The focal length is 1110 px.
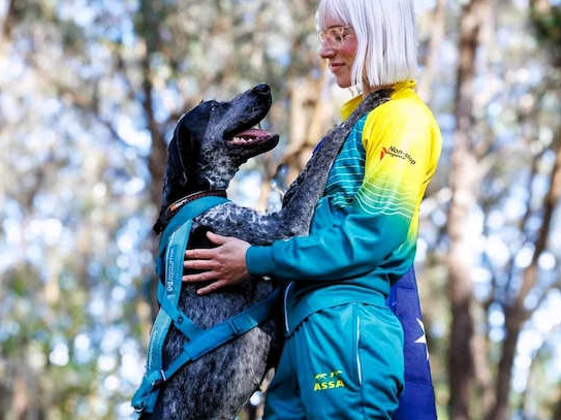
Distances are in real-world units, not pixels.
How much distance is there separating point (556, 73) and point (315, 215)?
16030 mm

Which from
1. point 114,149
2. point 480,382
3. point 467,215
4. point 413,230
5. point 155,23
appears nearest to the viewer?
point 413,230

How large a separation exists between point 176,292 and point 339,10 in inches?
37.6

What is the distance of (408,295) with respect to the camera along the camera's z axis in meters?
3.28

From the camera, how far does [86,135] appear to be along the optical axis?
24.8 meters

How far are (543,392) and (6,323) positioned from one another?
15.1 meters

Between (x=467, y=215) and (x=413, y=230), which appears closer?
(x=413, y=230)

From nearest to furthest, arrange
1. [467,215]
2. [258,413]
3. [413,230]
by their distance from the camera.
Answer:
1. [413,230]
2. [258,413]
3. [467,215]

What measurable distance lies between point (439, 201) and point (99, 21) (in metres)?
6.46

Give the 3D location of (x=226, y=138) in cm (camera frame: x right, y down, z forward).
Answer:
(-17, -23, 349)

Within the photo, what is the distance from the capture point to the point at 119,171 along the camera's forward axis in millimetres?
24043

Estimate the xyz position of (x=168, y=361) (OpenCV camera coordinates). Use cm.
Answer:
(-32, 44, 318)

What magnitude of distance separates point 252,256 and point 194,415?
0.48 meters

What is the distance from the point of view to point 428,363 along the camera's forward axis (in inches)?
126

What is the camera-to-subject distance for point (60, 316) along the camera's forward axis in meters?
21.8

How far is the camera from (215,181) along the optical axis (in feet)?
11.6

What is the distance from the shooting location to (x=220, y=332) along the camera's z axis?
123 inches

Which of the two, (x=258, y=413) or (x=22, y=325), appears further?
(x=22, y=325)

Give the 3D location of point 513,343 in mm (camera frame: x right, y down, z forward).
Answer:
(3326, 1900, 15893)

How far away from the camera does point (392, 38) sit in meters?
3.22

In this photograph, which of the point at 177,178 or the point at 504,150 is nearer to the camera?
the point at 177,178

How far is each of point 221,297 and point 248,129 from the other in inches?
24.2

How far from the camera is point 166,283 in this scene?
327cm
